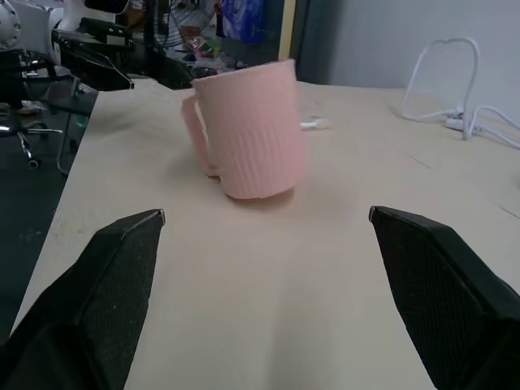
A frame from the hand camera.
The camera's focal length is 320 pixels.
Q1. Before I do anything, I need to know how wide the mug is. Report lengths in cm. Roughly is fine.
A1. Best guess: 9 centimetres.

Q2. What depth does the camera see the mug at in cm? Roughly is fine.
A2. I'd estimate 24 centimetres.

